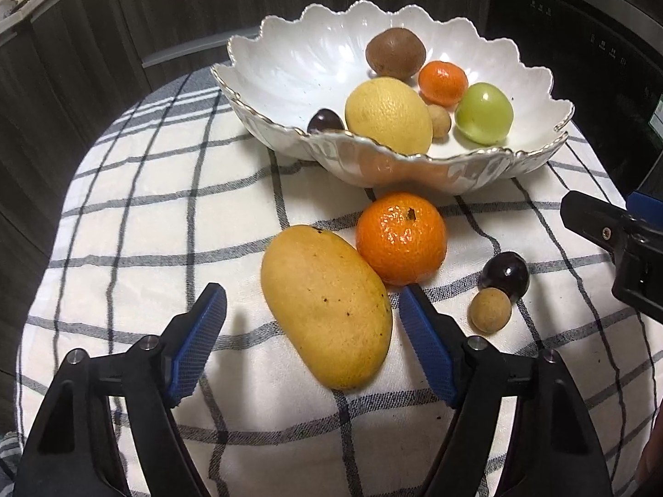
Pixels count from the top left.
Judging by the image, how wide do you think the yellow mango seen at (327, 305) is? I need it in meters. 0.047 meters
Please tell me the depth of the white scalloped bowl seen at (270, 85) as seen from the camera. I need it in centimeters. 22.7 centimeters
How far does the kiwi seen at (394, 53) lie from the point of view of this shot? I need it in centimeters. 22.2 centimeters
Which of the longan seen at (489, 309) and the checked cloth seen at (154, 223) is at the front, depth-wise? the longan
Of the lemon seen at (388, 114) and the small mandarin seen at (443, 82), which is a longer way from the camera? the small mandarin
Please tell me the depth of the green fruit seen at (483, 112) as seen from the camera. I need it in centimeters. 16.4 centimeters
